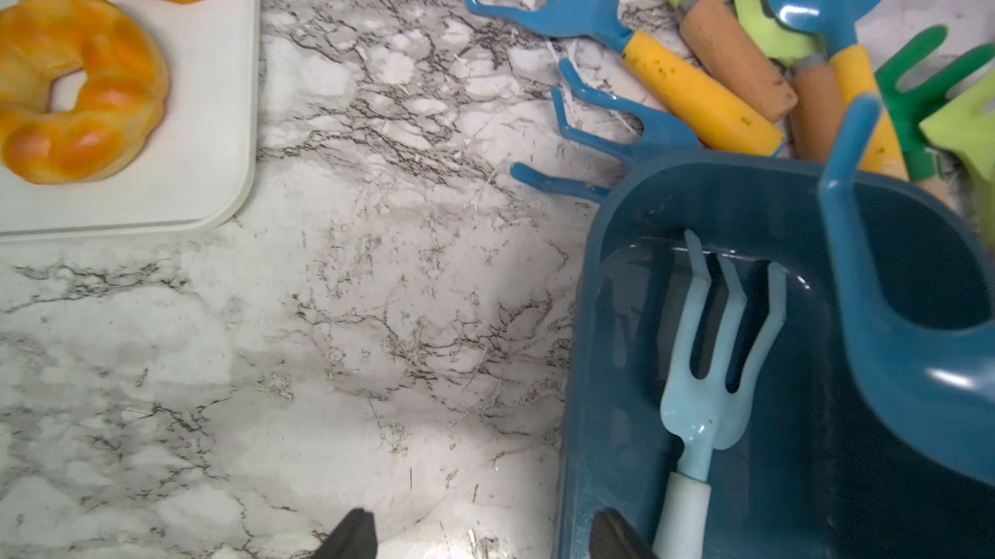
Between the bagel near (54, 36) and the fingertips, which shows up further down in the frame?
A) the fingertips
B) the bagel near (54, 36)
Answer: A
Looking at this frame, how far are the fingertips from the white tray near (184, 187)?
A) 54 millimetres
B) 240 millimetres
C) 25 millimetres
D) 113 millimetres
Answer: B
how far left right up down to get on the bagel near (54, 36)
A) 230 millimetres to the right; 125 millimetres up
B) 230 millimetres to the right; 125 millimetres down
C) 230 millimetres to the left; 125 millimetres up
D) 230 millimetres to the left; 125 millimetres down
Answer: C
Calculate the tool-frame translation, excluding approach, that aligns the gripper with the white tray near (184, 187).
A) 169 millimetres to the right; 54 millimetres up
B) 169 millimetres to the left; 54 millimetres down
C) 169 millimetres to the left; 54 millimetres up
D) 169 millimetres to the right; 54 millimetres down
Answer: C
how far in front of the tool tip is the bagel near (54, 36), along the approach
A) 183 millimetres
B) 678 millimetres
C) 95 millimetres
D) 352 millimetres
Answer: A
